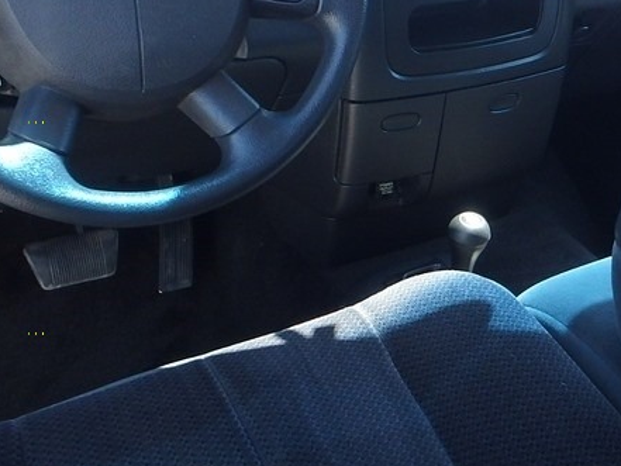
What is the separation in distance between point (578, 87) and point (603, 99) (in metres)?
0.25

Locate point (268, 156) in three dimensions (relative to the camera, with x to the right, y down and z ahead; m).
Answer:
(-0.04, -0.08, 1.05)

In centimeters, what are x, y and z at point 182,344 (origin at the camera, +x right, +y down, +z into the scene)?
(-22, 20, 186)

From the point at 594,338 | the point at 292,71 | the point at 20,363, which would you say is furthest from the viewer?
the point at 20,363

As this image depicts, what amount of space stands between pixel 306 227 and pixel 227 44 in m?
0.82

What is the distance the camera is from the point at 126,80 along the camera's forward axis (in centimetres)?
102

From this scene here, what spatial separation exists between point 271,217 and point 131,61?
0.94m

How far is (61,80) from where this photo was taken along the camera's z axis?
39.7 inches

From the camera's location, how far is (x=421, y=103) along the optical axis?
1.58 meters

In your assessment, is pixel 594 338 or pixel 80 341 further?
pixel 80 341

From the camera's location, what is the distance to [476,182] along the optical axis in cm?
184

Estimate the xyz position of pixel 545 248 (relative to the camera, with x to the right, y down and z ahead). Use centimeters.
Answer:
(50, 3, 208)

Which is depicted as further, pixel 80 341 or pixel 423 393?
pixel 80 341

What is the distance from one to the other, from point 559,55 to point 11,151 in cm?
101

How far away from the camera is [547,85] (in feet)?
5.54

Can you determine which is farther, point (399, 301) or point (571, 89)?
point (571, 89)

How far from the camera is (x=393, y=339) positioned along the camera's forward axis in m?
1.05

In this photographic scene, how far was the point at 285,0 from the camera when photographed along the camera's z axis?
3.54 feet

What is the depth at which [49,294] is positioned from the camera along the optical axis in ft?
6.05

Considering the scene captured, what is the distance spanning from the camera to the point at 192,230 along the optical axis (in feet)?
6.15

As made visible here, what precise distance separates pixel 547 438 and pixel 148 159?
2.68ft

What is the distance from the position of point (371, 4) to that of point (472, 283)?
0.50m

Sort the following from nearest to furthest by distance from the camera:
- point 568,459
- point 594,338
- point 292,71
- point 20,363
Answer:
point 568,459 < point 594,338 < point 292,71 < point 20,363
